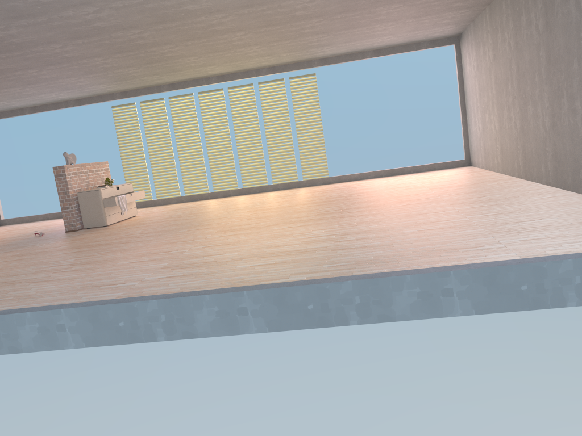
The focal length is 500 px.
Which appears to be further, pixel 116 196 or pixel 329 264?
pixel 116 196

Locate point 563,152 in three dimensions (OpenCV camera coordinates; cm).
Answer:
(284, -68, 525)

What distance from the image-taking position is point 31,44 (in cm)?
599

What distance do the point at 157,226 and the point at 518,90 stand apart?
5.15m

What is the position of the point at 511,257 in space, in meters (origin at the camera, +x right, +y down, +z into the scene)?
(1.35, 0.24, 3.07)

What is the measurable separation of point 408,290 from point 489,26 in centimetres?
631

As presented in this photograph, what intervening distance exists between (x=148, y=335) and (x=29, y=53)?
5212mm

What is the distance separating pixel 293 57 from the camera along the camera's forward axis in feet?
30.7

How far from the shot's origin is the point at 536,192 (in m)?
5.42

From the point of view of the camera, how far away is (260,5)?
5705 mm

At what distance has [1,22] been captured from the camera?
5040 mm

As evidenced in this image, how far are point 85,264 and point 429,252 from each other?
330cm

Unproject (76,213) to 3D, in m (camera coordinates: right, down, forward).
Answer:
(-3.44, -0.07, 8.07)

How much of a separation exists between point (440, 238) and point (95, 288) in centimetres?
264

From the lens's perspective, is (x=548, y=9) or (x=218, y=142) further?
(x=218, y=142)

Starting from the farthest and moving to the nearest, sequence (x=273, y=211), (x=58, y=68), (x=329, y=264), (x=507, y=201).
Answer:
(x=58, y=68)
(x=273, y=211)
(x=507, y=201)
(x=329, y=264)

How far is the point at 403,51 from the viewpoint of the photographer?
31.8 feet

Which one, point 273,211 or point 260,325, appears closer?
point 260,325

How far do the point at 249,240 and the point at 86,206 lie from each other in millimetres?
4269

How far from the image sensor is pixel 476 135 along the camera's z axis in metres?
9.11

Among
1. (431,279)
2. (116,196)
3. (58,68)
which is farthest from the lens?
(116,196)

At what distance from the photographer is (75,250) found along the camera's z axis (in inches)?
235

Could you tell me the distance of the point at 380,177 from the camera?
10.1 m
